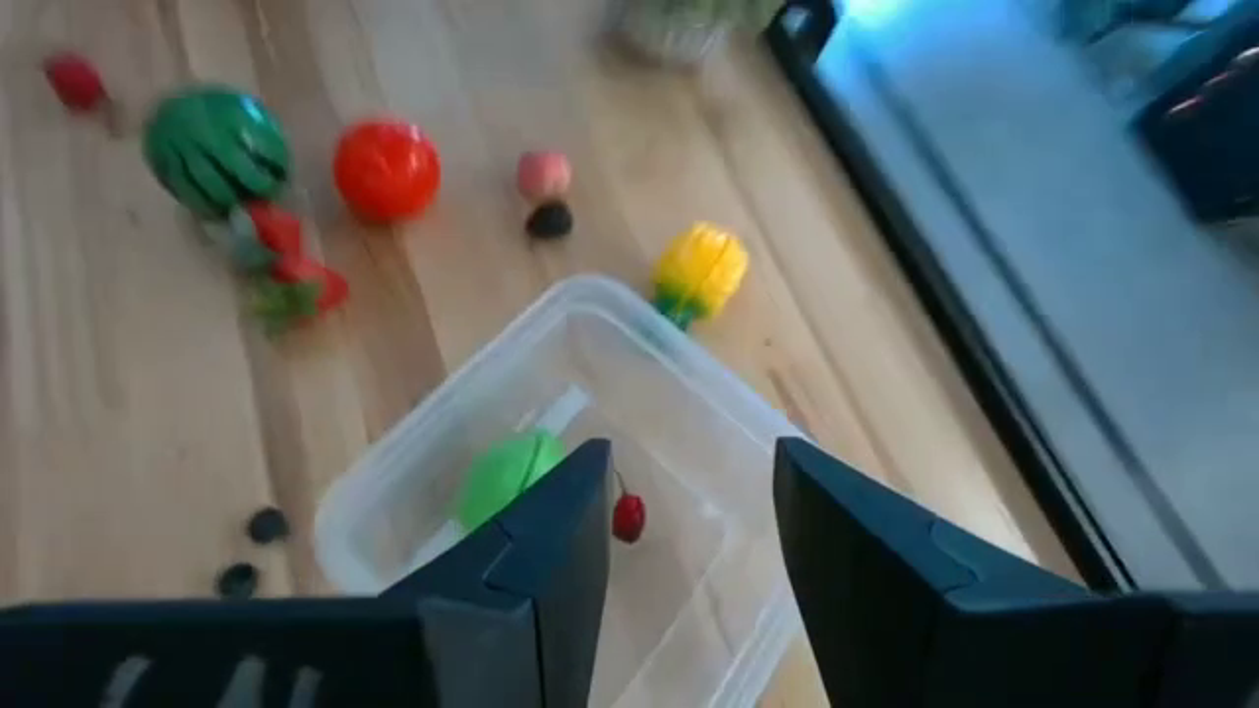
Operator: Someone meant to say 'the left one' of the green fruit located at <217, 146> and the red cherry located at <632, 510>, as the camera sees them, but said 'the right one' by mistake. Which did they intend, the red cherry located at <632, 510> or the green fruit located at <217, 146>?
Robot: the green fruit
Operator: To avoid crossing, the arm entering from the image's left edge should take which object, the red cherry located at <632, 510> or the green fruit located at <217, 146>?
Robot: the green fruit
